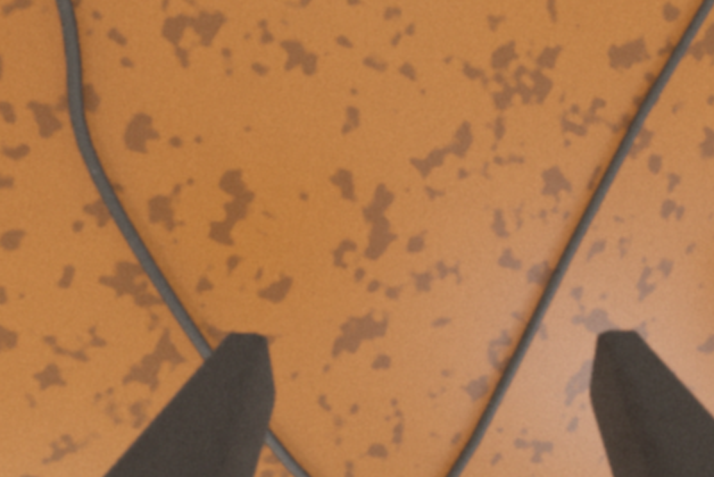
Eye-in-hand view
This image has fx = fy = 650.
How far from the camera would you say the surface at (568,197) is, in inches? 7.9in
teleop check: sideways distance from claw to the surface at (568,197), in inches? right: 1.7in
